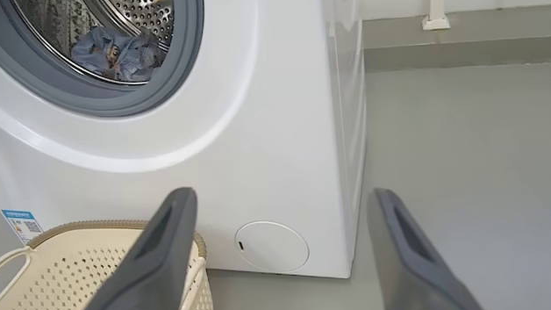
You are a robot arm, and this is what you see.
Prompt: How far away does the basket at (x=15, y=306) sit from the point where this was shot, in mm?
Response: Approximately 569 mm

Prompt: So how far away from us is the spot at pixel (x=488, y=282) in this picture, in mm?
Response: Approximately 585 mm

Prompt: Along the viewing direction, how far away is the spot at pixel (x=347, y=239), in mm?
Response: Approximately 565 mm

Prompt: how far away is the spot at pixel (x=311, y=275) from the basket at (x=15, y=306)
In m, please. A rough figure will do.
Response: Approximately 0.40 m

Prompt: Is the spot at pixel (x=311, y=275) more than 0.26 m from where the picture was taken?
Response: Yes

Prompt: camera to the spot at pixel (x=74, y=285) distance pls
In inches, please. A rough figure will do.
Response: Approximately 26 in

